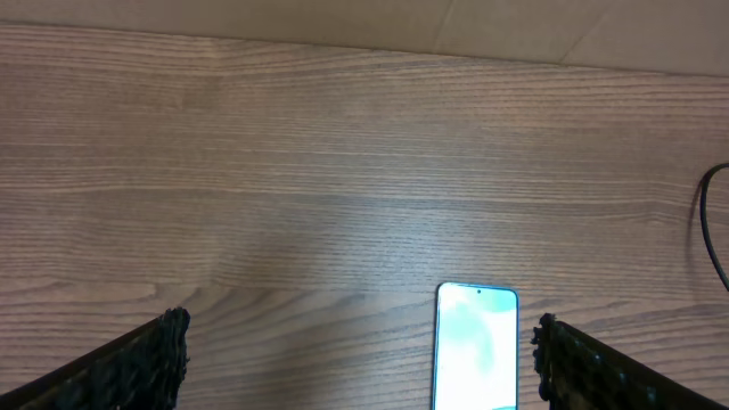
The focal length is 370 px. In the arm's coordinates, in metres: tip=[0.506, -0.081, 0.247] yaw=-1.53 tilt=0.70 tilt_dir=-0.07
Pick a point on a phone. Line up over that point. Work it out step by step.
Phone: pixel (476, 317)
Spot straight below the gripper: (337, 308)
Offset right in the picture ≈ 0.127 m
Offset up in the picture ≈ -0.007 m
Picture right, in the arm's axes = (cos(yaw), sin(yaw)) = (cos(-1.53), sin(-1.53)) = (0.041, -0.999)
Picture up, in the arm's axes = (-sin(yaw), cos(yaw)) = (0.999, 0.041)
Move = offset right * picture right + offset up * picture up = 0.127 * (0.041, -0.999) + (-0.007) * (0.999, 0.041) = (-0.002, -0.127) m
New position = tip + move = (0.506, -0.081) + (-0.002, -0.127) = (0.504, -0.208) m
Length of the move = sqrt((-0.002)^2 + (-0.127)^2) = 0.127 m
Lined up before the move (within 0.02 m)? 0.127 >= 0.02, so no
